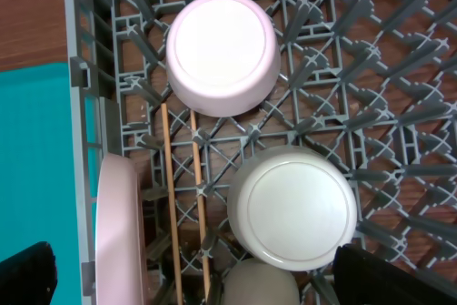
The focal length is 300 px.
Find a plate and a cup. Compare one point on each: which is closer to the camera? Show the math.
Plate: pixel (117, 234), depth ≈ 16.7 cm
Cup: pixel (260, 293), depth ≈ 23.8 cm
Compare the depths: 16.7 < 23.8
Closer to the camera: plate
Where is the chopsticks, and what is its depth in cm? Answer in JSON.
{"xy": [170, 188], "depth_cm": 33.4}
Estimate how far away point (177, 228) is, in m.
0.333
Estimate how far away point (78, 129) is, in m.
0.269
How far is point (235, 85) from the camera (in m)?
0.258
